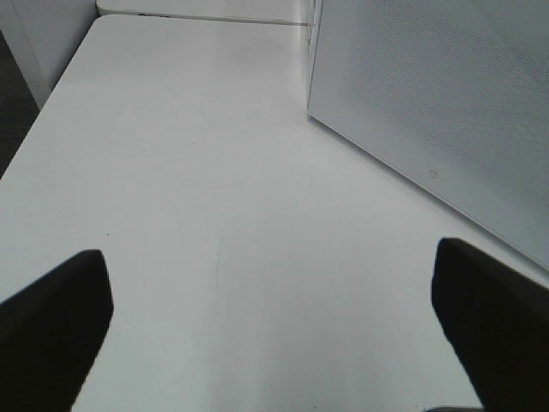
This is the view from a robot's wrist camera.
Depth ordering question: the point at (364,305) in front of the point at (143,73) relative to the camera?
Options: No | Yes
Yes
Depth ordering question: the point at (60,310) in front of the point at (132,53) relative to the camera?
Options: Yes | No
Yes
Depth ordering question: the point at (49,138) in front of the point at (257,291) relative to the camera?
Options: No | Yes
No
Is it more than 0.063 metres from the camera to the point at (480,366)?
Options: No | Yes
Yes
